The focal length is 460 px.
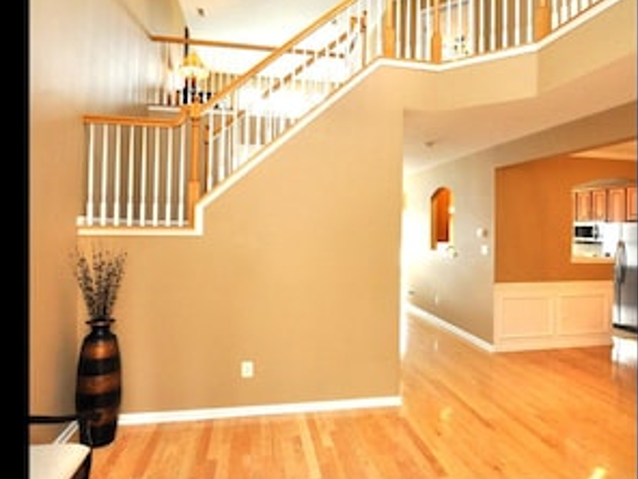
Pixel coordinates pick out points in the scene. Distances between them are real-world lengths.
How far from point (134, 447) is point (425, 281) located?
5465mm

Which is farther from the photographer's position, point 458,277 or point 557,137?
point 458,277

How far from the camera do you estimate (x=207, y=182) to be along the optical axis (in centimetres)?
378

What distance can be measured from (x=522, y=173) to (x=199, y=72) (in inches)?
164

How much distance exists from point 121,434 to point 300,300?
61.8 inches

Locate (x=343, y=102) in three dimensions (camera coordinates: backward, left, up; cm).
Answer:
(-387, -21, 116)

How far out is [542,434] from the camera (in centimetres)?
331

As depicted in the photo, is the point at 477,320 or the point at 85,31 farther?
the point at 477,320

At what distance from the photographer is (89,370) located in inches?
122

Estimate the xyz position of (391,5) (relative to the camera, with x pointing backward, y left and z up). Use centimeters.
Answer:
(-388, -62, 200)

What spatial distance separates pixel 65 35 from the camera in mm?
3039

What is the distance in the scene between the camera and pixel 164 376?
3.60 metres

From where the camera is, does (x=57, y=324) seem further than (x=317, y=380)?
No

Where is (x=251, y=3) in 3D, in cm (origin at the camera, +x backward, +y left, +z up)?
(-687, 101, 354)

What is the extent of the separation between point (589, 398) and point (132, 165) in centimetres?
432

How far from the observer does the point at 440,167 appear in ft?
23.5

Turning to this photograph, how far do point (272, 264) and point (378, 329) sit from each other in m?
1.03

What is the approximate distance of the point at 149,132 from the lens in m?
3.82

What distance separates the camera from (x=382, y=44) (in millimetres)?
3987

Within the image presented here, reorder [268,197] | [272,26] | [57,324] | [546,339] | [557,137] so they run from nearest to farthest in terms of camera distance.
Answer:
[57,324]
[268,197]
[557,137]
[546,339]
[272,26]

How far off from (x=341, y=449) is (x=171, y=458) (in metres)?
1.08

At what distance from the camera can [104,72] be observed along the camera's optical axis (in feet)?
12.3

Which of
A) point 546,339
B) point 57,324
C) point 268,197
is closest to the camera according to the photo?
point 57,324
